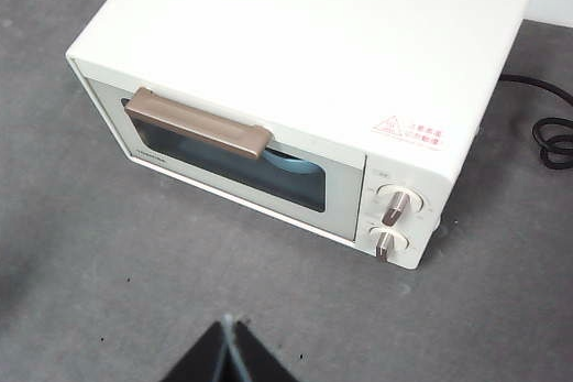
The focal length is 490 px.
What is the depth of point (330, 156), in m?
0.396
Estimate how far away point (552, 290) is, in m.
0.499
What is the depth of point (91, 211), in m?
0.619
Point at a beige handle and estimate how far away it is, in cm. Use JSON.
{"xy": [246, 140], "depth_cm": 40.0}
